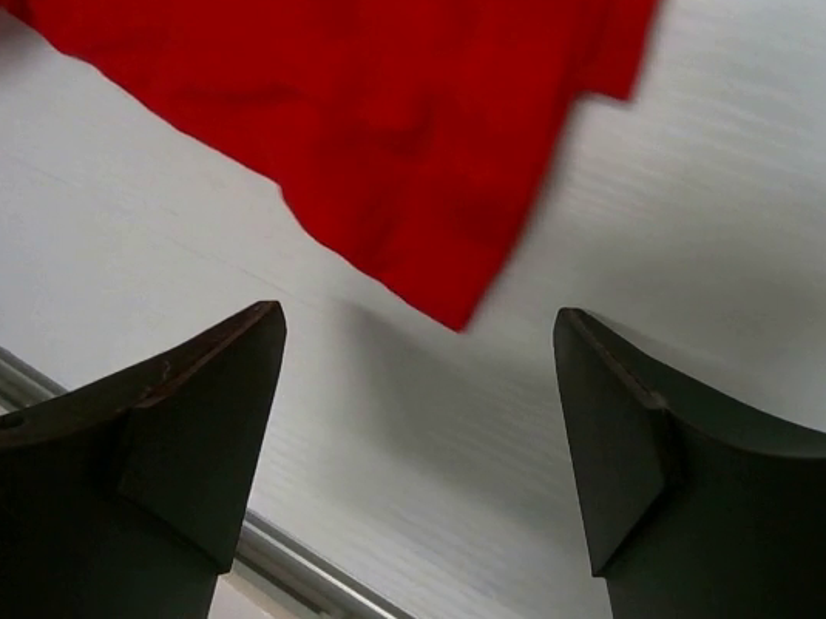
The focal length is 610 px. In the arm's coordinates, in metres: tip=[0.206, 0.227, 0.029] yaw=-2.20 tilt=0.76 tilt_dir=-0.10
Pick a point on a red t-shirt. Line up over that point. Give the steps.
Red t-shirt: at (337, 64)
Going straight down, the gripper lands at: (440, 310)
Offset right in the picture ≈ -0.026 m
Offset up in the picture ≈ 0.063 m
Picture right, in the arm's axes = (cos(yaw), sin(yaw)) = (cos(-2.20), sin(-2.20)) = (-0.589, -0.808)
Picture up, in the arm's axes = (-sin(yaw), cos(yaw)) = (0.808, -0.589)
Move = offset right · picture right + offset up · picture up = -0.026 · (-0.589, -0.808) + 0.063 · (0.808, -0.589) = (0.066, -0.016) m
Target = tip + move = (0.206, 0.227) + (0.066, -0.016) = (0.272, 0.211) m
Distance to move = √(0.066² + (-0.016)²) = 0.068 m
Lined up before the move (within 0.02 m)? 0.068 ≥ 0.02, so no
